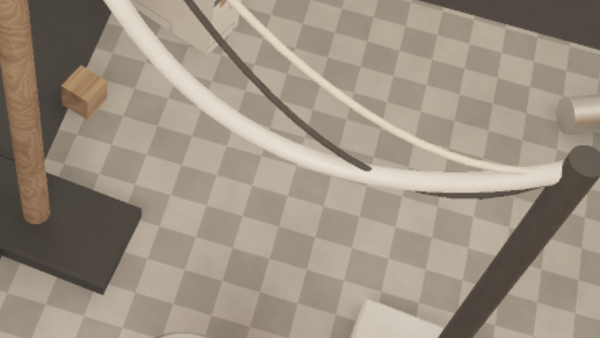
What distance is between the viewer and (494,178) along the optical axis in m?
0.449

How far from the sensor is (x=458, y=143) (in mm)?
726

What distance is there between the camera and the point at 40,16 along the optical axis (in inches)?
28.66

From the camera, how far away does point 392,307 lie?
649 mm

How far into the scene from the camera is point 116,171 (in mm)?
669

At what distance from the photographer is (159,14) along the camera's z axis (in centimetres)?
73.1
